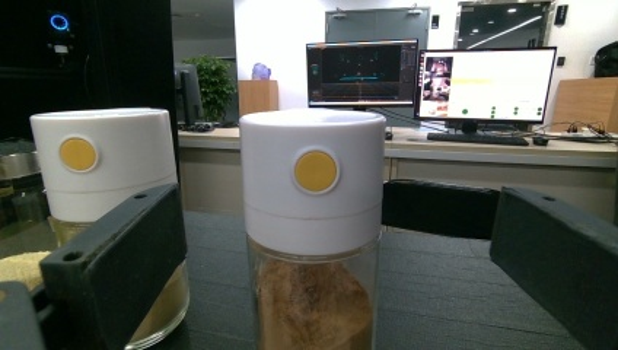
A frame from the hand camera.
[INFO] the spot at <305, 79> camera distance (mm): 4575
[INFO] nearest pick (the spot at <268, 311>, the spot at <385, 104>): spot at <268, 311>
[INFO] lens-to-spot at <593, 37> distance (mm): 3623
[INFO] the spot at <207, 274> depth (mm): 247
